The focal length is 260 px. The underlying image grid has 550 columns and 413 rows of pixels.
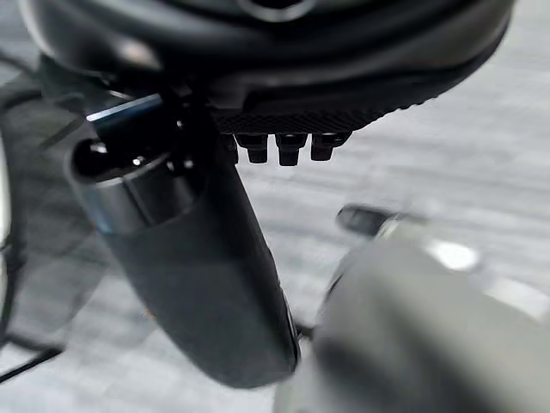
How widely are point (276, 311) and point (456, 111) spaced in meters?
0.69

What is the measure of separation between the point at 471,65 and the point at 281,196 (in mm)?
564

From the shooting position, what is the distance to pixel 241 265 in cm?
6.7

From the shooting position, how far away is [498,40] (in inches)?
2.39

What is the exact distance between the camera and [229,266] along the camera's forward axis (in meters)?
0.07

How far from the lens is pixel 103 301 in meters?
0.68

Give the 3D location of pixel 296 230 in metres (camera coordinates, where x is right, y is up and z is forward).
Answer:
(0.052, -0.038, 0.614)

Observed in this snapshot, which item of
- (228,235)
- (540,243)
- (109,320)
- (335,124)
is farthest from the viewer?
(109,320)

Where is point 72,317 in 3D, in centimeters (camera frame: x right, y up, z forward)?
(-53.7, -27.8, 69.2)

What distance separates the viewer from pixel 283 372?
0.289ft

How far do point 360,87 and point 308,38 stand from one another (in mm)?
19

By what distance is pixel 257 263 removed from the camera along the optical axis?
0.07 meters

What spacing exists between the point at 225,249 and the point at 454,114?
2.271 ft

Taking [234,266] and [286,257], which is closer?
[234,266]

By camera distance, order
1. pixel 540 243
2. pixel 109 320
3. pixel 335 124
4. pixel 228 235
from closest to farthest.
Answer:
pixel 228 235 → pixel 335 124 → pixel 540 243 → pixel 109 320

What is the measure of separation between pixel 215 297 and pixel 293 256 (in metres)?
0.55

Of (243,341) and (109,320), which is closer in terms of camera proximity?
(243,341)

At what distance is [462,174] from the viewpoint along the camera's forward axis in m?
0.56

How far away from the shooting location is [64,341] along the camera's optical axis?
694mm

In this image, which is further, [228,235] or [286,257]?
[286,257]

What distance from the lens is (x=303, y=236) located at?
61.0cm

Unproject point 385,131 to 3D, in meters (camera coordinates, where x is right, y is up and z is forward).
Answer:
(0.255, 0.189, 0.595)

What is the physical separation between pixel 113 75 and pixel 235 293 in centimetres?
5.6
